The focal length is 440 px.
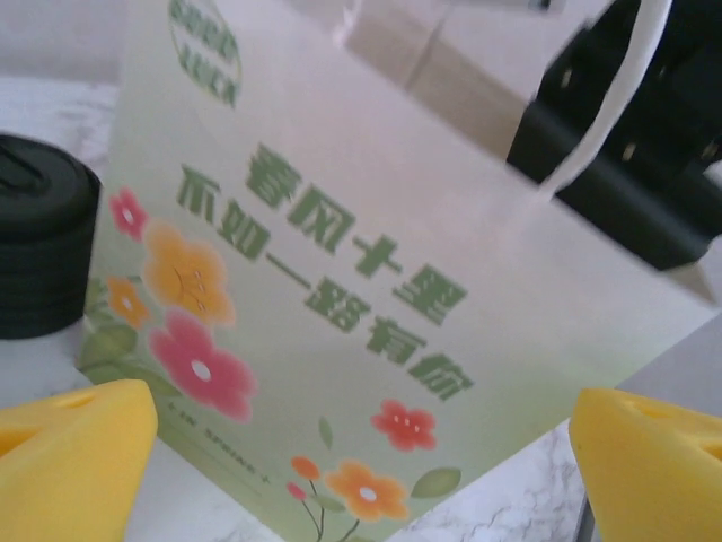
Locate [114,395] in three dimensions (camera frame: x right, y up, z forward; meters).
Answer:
(-0.046, -0.024, 0.082)

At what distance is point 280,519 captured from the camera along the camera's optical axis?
267mm

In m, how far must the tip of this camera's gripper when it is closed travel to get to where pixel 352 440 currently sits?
0.115

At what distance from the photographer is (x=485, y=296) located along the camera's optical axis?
0.137 meters

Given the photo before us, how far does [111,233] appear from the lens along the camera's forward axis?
0.684 feet

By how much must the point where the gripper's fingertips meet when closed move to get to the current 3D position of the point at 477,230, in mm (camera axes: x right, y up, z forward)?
(33, 41, 33)

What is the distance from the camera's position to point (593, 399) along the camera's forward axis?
0.283 ft

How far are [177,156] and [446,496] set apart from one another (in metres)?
0.180

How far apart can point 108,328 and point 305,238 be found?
0.163 m

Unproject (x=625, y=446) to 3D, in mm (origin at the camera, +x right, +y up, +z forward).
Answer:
(47, -31, 76)

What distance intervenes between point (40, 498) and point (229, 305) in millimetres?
128

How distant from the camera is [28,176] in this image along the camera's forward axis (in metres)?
0.248

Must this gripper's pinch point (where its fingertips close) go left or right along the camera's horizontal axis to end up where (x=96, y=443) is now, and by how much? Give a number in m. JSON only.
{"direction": "left", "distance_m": 0.047}

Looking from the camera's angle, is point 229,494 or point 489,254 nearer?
point 489,254

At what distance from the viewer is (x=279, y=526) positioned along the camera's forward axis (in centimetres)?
27.2

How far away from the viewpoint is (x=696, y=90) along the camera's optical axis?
0.103 m

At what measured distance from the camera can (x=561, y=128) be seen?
114 millimetres

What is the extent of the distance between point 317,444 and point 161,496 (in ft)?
0.387

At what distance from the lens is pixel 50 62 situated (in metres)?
0.500

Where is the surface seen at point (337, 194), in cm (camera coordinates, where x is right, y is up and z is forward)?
(-0.7, 2.4, 14.0)

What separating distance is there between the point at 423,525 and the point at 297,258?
267mm

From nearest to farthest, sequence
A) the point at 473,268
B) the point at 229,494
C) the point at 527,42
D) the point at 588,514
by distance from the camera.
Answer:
the point at 473,268, the point at 229,494, the point at 588,514, the point at 527,42

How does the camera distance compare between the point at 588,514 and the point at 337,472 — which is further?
the point at 588,514

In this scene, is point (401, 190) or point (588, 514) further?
point (588, 514)

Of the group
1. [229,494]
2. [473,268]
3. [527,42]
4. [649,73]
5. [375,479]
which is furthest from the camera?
[527,42]

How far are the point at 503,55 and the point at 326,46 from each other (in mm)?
526

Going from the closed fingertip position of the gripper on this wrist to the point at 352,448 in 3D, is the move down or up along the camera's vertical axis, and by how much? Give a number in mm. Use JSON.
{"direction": "down", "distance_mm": 53}
